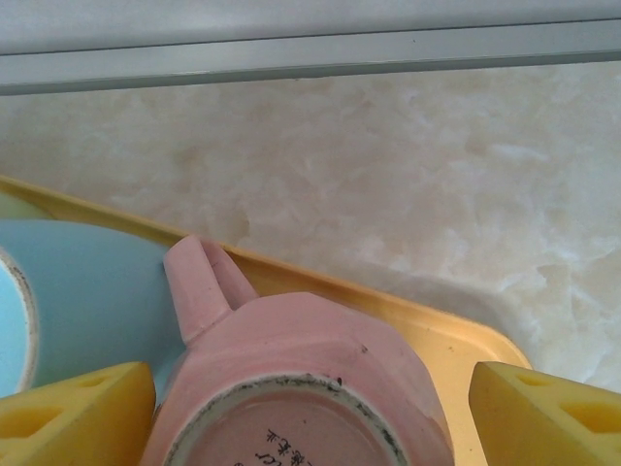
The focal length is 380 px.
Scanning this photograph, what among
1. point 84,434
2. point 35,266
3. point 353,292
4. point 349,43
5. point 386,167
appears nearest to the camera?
point 84,434

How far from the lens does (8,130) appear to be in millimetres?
211

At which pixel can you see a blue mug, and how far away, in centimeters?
(87, 291), 9.8 centimeters

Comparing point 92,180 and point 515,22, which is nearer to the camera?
point 92,180

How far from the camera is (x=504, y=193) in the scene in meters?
0.19

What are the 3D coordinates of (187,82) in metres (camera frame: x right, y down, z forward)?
(-0.073, -0.092, 0.225)

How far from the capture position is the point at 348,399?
0.07 meters

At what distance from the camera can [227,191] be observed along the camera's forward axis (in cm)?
19.9

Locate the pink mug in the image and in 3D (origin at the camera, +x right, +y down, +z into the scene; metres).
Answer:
[301, 379], at (-0.002, 0.026, 0.071)

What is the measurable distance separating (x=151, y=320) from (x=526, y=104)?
0.21 m

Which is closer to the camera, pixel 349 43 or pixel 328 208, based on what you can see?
pixel 328 208

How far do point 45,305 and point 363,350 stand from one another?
0.07 meters

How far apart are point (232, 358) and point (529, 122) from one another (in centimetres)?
20.0

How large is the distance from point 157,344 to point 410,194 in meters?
0.14

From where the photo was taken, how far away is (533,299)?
18.3 centimetres

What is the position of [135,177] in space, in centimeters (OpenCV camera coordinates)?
(-9.3, -3.2, 20.2)

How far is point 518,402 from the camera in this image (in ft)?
0.24

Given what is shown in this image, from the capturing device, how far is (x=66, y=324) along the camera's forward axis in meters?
0.09

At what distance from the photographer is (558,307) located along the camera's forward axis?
18.2 centimetres
